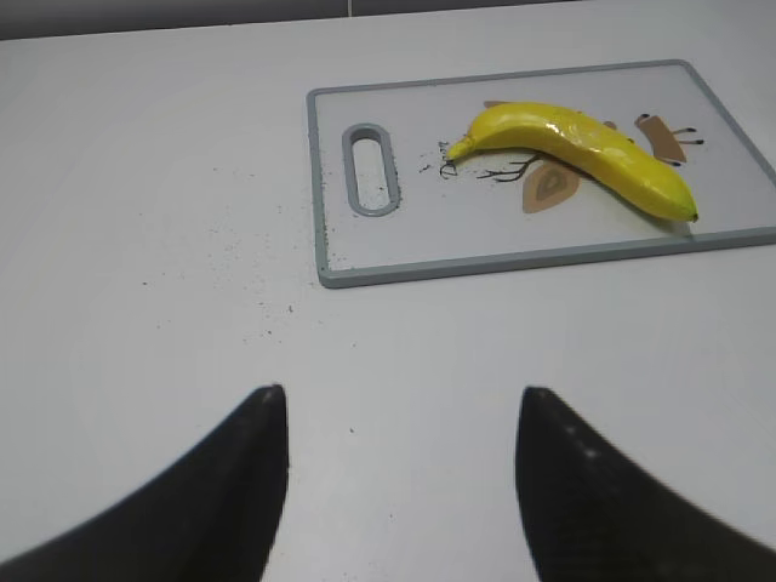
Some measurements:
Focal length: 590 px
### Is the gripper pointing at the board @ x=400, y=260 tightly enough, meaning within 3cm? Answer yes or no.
no

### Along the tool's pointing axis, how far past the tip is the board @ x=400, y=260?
approx. 0.300m

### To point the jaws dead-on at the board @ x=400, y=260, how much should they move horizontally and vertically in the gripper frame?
right: 0.003m / down: 0.067m

